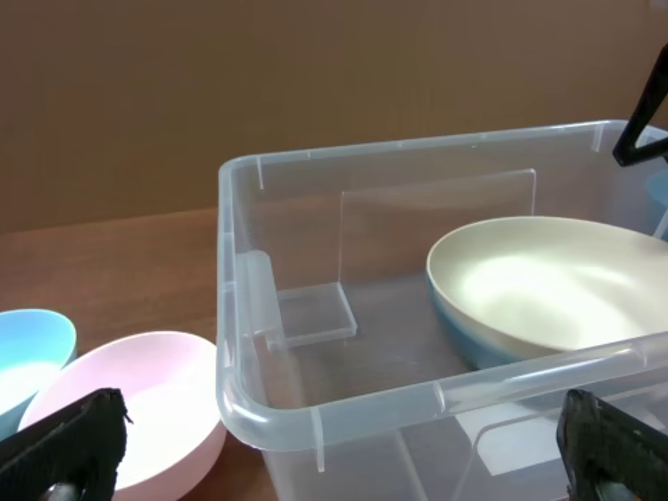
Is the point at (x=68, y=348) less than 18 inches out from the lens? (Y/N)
Y
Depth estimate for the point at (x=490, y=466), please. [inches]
8.2 inches
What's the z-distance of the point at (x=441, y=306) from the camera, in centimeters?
30.9 centimeters
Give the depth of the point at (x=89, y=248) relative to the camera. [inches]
21.0 inches
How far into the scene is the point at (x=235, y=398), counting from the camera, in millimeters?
151 millimeters
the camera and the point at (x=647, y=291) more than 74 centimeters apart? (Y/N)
N
